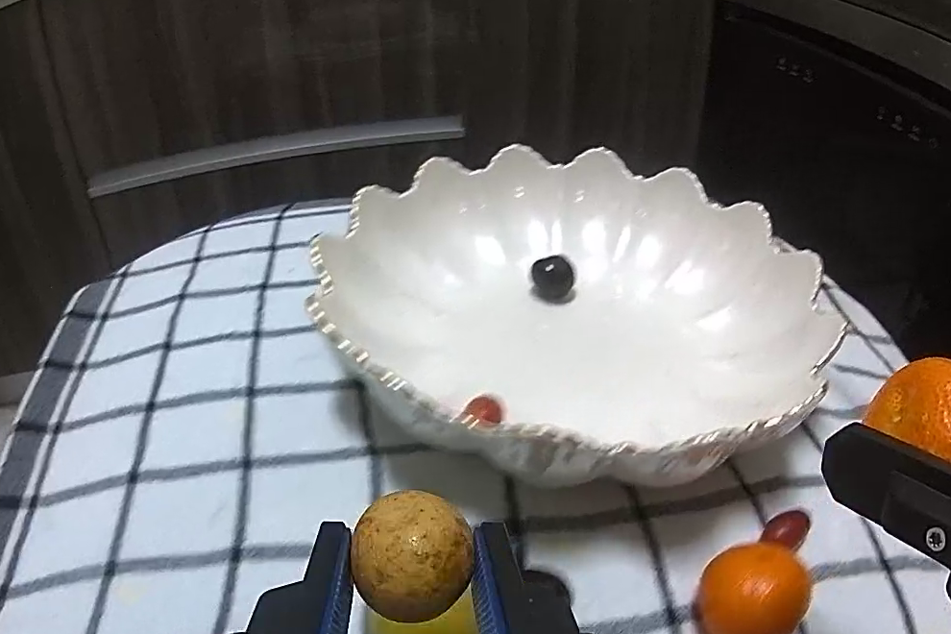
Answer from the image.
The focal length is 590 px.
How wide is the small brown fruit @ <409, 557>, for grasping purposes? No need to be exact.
About 2 centimeters.

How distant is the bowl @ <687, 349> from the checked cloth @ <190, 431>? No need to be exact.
approx 28 centimeters

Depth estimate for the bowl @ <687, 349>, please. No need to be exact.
I'd say 32 centimeters.

